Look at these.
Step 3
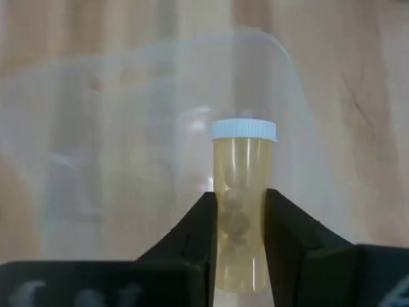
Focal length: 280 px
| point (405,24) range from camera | 25 cm |
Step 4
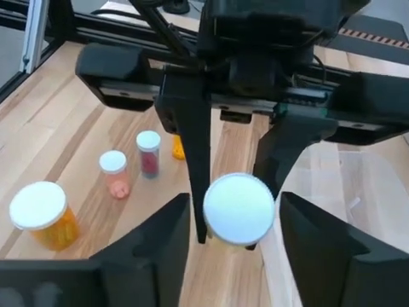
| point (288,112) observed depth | 15 cm |
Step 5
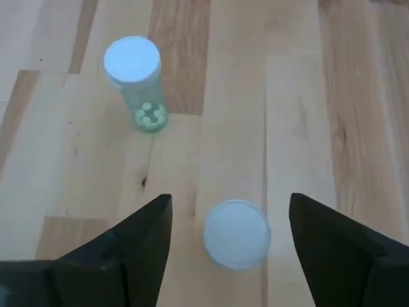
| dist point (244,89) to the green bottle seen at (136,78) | 9 cm |
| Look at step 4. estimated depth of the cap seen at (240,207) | 10 cm |
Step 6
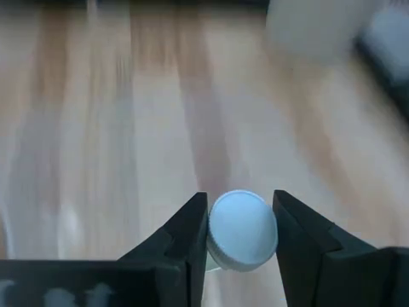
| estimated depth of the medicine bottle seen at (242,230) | 9 cm |
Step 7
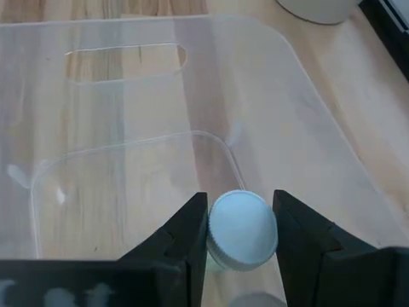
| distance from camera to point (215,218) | 9 cm |
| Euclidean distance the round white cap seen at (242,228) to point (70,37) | 20 cm |
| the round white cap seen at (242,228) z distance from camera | 9 cm |
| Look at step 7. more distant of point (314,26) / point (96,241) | Point (314,26) |
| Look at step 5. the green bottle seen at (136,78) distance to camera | 13 cm |
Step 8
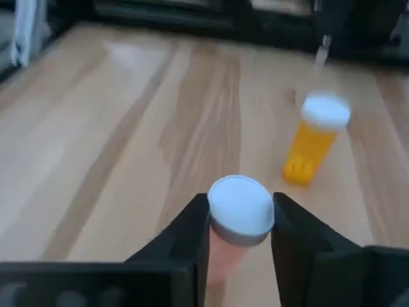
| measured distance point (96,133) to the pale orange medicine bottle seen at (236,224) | 17 cm |
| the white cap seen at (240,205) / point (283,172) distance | 11 cm |
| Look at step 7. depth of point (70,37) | 20 cm |
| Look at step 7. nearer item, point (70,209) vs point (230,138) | Point (70,209) |
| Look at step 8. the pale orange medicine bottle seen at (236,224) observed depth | 9 cm |
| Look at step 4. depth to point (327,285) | 7 cm |
